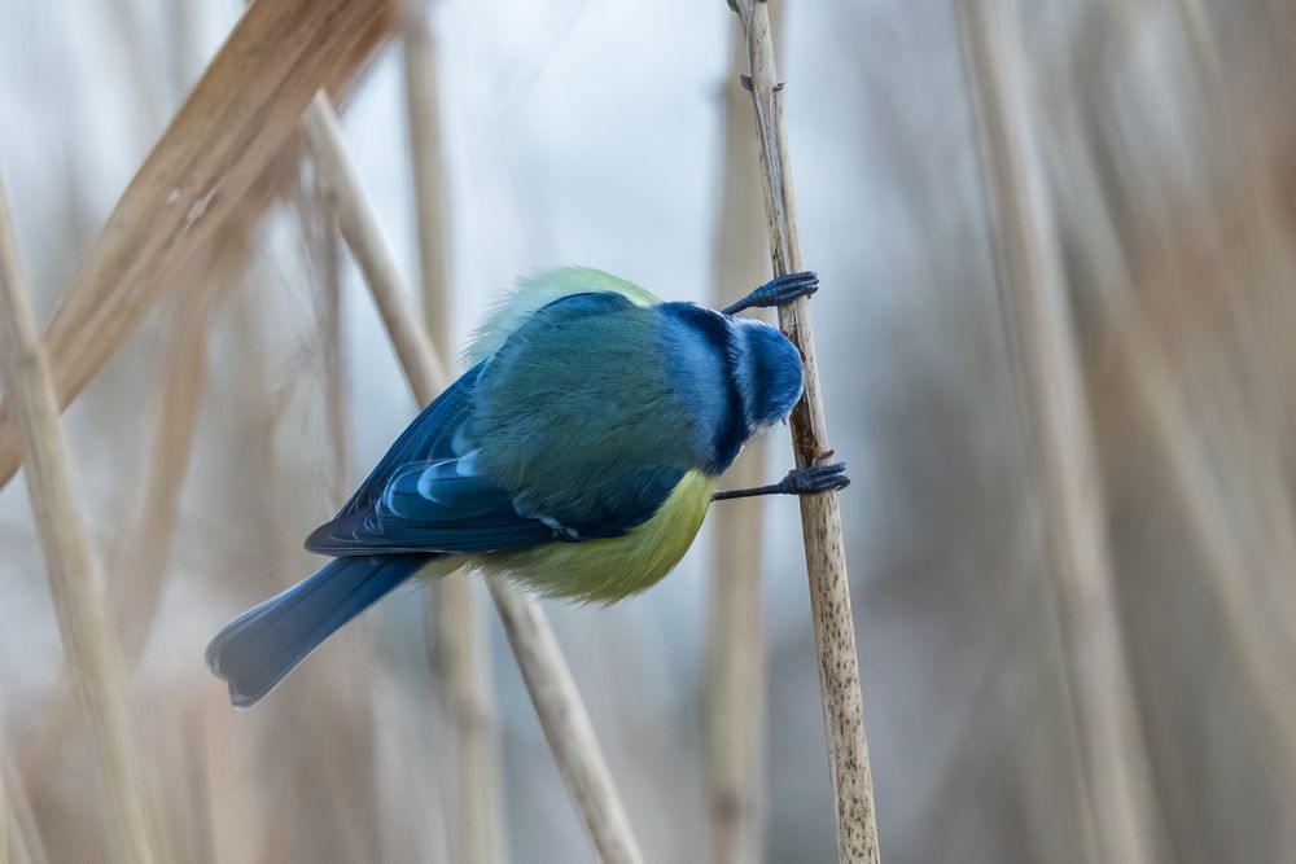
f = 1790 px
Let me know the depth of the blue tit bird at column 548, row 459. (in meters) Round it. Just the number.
0.27
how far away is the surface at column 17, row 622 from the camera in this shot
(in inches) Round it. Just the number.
12
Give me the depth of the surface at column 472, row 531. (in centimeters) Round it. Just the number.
27
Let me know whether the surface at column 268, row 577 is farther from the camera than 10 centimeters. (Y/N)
Y.
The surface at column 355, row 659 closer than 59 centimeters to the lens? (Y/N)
Y.
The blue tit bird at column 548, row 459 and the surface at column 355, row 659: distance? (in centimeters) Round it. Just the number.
7
